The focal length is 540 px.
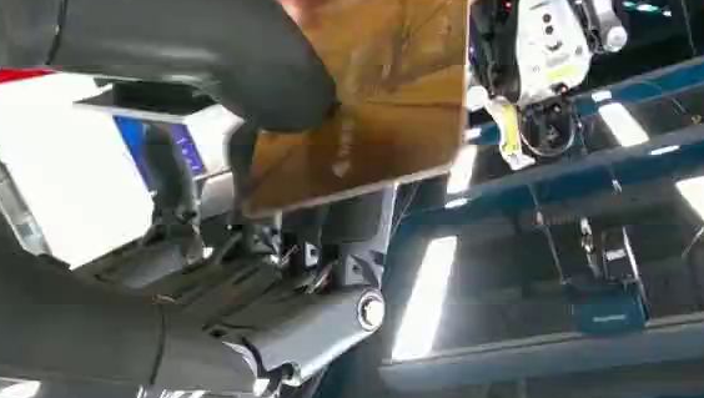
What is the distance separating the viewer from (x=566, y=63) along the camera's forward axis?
186.2 centimetres

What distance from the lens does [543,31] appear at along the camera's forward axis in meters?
1.83

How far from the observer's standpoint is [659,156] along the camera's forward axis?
3.79 m

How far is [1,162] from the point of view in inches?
109.74

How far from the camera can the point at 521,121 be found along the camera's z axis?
79.99 inches

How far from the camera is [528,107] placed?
2.02 meters

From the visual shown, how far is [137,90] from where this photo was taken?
4.321 feet

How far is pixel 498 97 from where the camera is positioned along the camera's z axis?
1.97 m

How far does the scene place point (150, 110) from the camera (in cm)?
119.9
